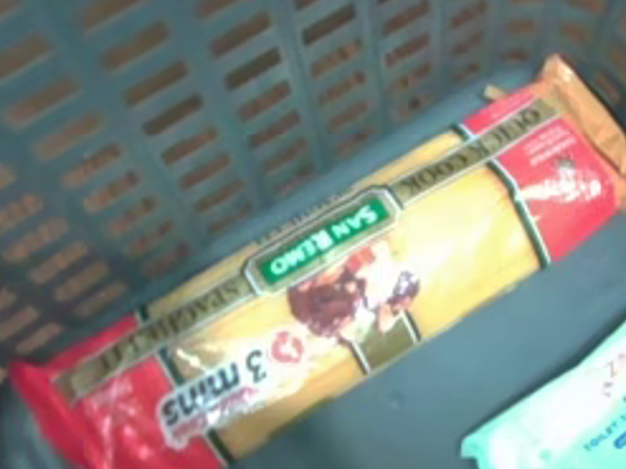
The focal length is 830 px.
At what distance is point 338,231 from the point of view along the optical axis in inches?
15.73

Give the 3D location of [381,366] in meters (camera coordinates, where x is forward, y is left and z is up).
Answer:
(0.398, -0.034, -0.064)

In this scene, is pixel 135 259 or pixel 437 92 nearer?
pixel 135 259

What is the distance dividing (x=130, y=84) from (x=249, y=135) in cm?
7.6

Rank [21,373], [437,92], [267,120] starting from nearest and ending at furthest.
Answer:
[267,120]
[21,373]
[437,92]

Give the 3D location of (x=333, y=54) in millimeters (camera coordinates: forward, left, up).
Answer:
(358, -10, 77)

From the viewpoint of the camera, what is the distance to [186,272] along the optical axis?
423 millimetres

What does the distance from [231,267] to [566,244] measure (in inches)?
6.57

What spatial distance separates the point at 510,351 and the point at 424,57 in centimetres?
15.1

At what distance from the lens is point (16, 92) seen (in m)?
0.278

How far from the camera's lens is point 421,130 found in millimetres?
440

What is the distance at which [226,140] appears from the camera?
365 millimetres

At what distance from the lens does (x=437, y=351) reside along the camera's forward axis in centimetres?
40.8

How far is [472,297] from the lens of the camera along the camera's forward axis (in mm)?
401

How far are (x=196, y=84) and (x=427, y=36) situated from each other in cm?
12.0

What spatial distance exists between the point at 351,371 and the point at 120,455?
109 mm

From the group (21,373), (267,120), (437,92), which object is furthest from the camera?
(437,92)

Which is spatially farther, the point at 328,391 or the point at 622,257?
the point at 622,257

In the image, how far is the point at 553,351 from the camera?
40.2 cm

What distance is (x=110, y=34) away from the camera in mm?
281

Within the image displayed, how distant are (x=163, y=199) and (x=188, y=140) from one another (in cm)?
3.5

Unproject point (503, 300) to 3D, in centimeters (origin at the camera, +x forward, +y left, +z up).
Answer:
(41.4, -9.8, -3.4)

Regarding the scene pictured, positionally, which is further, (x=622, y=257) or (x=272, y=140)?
(x=622, y=257)
